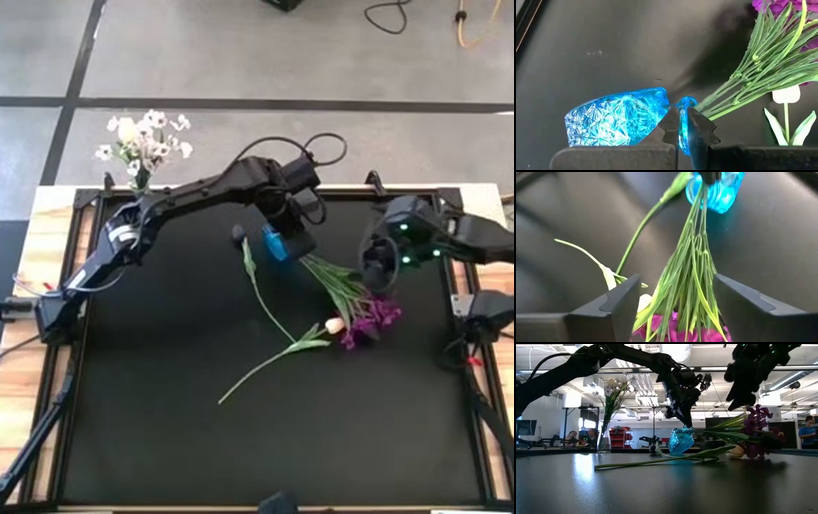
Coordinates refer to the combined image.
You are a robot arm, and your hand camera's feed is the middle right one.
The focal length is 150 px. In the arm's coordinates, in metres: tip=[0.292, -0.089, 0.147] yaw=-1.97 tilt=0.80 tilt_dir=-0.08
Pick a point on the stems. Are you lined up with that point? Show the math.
Stems: at (690, 276)
Where the gripper would land if it went straight down: (701, 302)
Error right in the picture ≈ -0.004 m
Error up in the picture ≈ 0.025 m
Picture right, in the arm's axes = (cos(yaw), sin(yaw)) = (cos(-1.97), sin(-1.97)) = (-0.389, -0.921)
Picture up, in the arm's axes = (-sin(yaw), cos(yaw)) = (0.921, -0.389)
Move = error right × picture right + error up × picture up = -0.004 × (-0.389, -0.921) + 0.025 × (0.921, -0.389) = (0.025, -0.006) m
New position = tip + move = (0.292, -0.089) + (0.025, -0.006) = (0.317, -0.095) m
Distance to move = √(0.025² + (-0.006)²) = 0.026 m
Lined up (within 0.02 m)? 0.026 ≥ 0.02, so no
